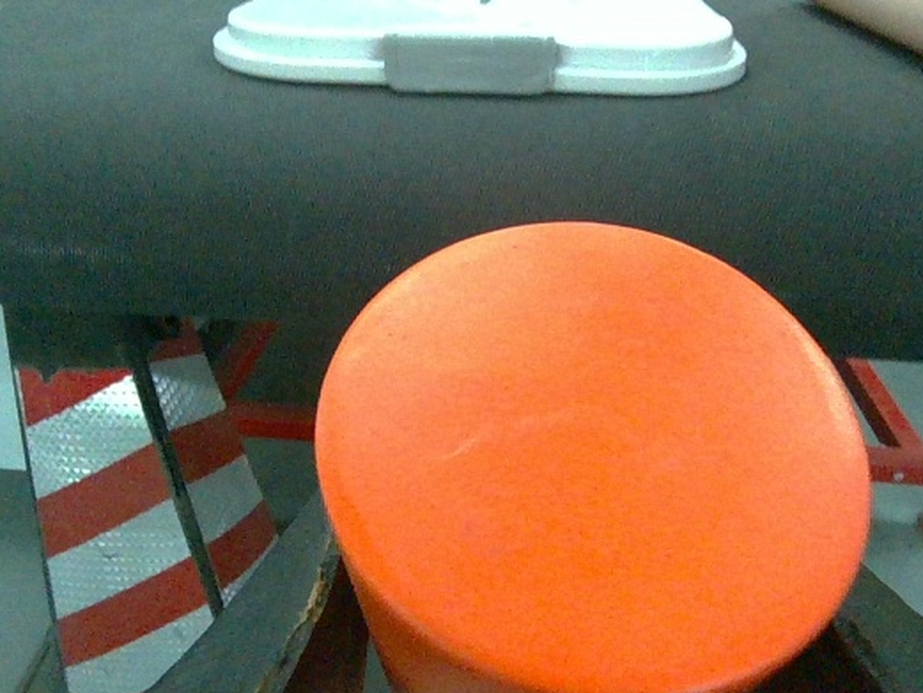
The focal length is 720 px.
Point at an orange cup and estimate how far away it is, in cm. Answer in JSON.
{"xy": [590, 454], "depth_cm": 5.9}
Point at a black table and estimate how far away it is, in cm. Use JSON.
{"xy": [112, 181], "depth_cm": 23.7}
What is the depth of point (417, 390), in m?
0.062
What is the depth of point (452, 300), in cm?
6.7
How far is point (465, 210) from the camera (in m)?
0.223
